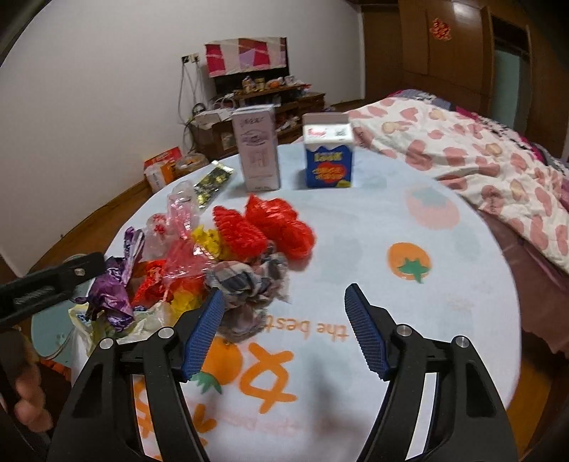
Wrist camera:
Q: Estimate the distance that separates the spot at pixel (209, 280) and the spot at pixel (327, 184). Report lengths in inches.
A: Approximately 9.6 inches.
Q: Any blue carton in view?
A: Yes.
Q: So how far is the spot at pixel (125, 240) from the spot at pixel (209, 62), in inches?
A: Approximately 76.9 inches.
